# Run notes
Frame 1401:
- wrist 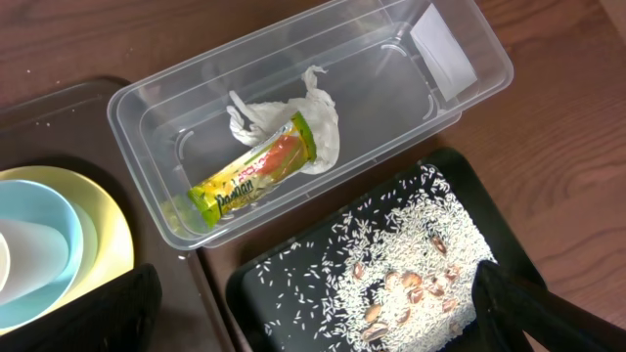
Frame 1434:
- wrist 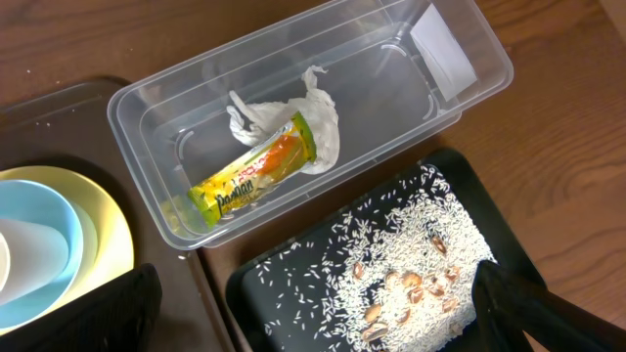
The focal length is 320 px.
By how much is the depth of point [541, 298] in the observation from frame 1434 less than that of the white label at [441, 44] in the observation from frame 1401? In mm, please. 260 mm
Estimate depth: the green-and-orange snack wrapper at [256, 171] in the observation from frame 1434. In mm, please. Around 307 mm
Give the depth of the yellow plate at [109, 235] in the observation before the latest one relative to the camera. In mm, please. Around 295 mm
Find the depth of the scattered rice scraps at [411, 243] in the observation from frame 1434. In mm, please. Around 340 mm
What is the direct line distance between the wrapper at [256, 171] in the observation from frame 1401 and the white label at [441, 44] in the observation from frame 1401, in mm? Around 232 mm
